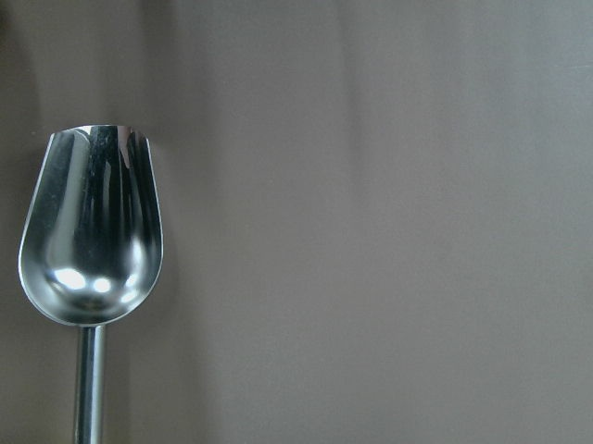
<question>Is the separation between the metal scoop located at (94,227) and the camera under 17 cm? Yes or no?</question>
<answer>No.</answer>
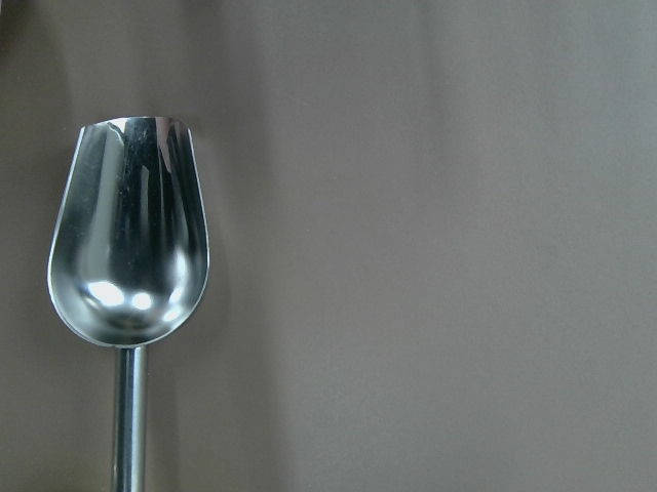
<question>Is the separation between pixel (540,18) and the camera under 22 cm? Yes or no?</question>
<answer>No.</answer>
